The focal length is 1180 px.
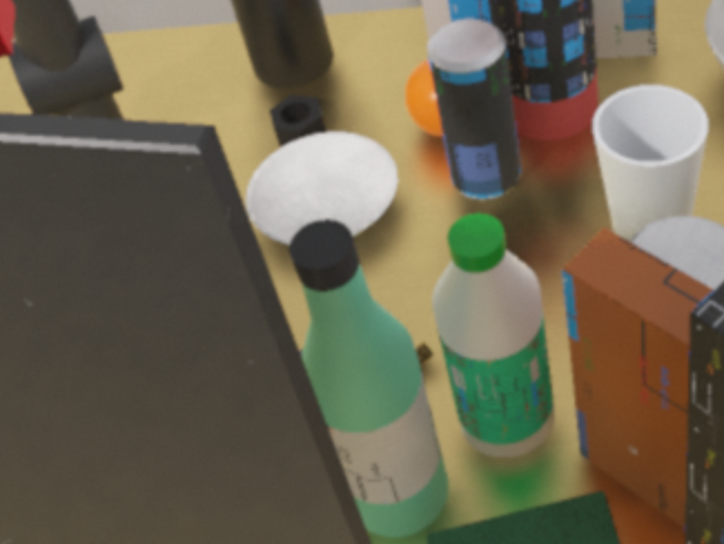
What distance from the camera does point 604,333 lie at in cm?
59.7

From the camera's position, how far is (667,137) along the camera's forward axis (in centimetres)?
77.4

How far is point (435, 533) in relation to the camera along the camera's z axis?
0.685 metres

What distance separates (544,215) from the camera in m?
0.846

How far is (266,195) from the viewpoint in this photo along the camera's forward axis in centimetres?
89.3

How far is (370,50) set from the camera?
99.6cm

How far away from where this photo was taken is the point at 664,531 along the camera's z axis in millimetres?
683
